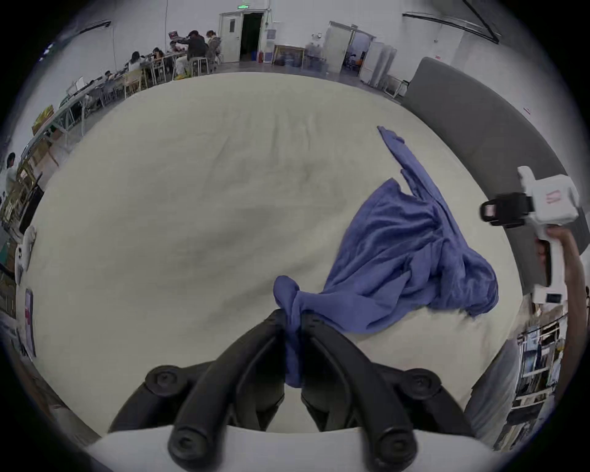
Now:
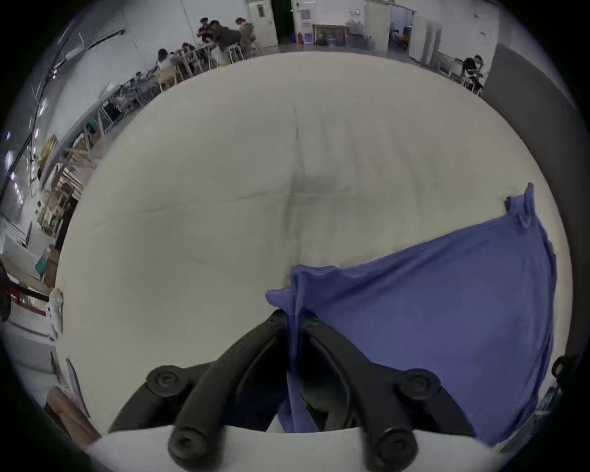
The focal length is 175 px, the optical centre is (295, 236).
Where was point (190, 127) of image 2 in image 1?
[168, 113]
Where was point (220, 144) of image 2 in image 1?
[188, 120]
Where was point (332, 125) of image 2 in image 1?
[248, 112]
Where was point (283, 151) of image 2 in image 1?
[220, 121]
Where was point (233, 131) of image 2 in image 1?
[196, 115]
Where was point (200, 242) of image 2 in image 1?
[175, 151]
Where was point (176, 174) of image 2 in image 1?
[161, 132]
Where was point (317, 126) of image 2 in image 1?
[240, 112]
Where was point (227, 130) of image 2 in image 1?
[192, 114]
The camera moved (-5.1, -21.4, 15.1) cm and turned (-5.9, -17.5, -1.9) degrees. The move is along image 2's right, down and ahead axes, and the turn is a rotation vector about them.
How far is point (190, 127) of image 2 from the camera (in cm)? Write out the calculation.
Match in image 1: (168, 113)
Lens distortion: too large to triangulate
Estimated depth ≈ 26.5 cm
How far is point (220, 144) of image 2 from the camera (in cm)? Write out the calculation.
Match in image 1: (188, 120)
Lens distortion: too large to triangulate
Estimated depth ≈ 21.8 cm
